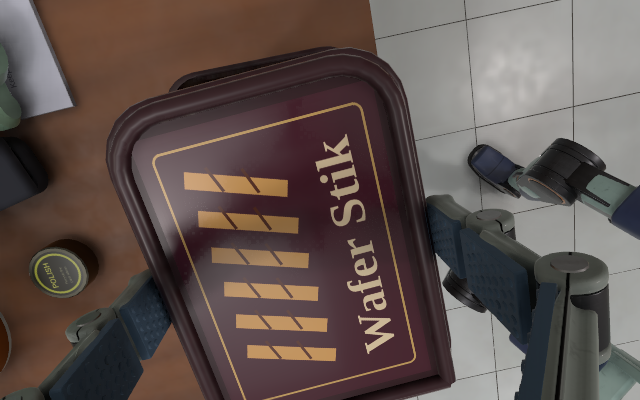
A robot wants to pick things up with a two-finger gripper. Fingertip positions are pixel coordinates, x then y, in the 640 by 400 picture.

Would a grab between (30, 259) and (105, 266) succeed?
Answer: Yes

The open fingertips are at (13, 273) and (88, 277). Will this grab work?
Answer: No

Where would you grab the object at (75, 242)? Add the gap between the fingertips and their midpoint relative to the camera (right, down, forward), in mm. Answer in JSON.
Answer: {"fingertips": [[38, 237], [97, 292]], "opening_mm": 75, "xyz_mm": [-247, 64, 371]}

